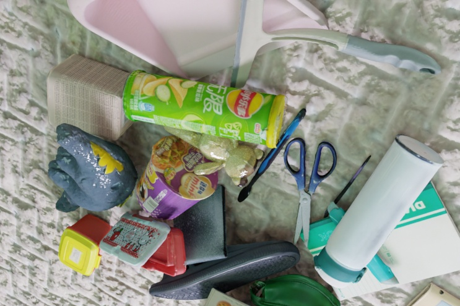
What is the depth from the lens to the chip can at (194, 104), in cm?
77.3
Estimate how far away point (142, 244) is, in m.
0.876
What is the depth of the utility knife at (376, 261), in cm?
83.0
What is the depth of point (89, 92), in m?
0.803
